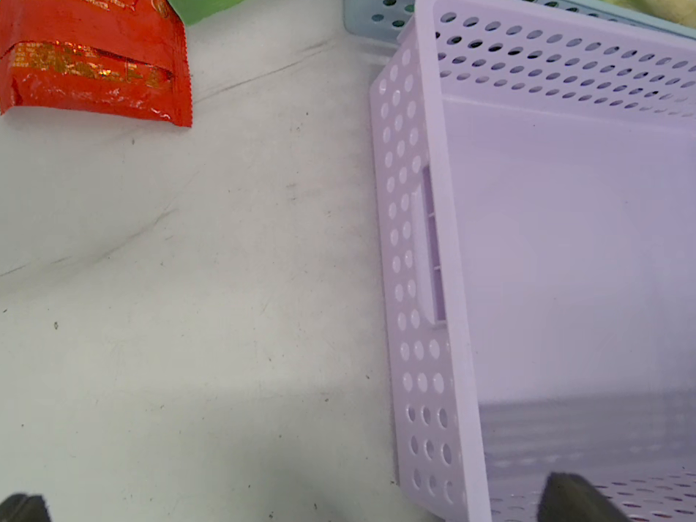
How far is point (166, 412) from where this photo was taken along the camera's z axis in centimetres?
23.9

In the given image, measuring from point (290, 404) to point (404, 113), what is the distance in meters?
0.160

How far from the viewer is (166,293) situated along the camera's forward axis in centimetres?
24.7

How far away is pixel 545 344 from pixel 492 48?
0.589 feet

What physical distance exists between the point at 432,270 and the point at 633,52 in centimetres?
20.3

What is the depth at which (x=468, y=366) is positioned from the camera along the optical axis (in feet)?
0.730

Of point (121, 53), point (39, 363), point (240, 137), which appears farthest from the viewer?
point (240, 137)

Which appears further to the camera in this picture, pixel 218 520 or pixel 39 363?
pixel 218 520

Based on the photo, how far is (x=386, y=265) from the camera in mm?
302

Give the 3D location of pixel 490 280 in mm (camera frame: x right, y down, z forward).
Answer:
(88, 10, 343)

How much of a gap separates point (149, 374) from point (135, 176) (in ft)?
0.321

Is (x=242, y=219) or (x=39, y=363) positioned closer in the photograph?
(x=39, y=363)

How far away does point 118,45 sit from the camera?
9.28 inches

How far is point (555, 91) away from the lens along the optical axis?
1.194 ft

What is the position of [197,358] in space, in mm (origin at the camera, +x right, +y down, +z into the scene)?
(-79, 47, 250)

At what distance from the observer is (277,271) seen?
278mm

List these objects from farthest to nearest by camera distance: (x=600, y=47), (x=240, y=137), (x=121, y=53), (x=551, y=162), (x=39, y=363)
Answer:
(x=551, y=162)
(x=600, y=47)
(x=240, y=137)
(x=121, y=53)
(x=39, y=363)

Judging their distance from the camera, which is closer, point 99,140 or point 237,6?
point 99,140

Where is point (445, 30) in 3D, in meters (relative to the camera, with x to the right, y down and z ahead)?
(0.052, -0.121, 0.282)

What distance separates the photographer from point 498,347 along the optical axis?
1.101ft

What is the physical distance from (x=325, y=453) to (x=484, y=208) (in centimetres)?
18.3

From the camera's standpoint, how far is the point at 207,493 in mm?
242

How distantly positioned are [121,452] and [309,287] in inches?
4.99
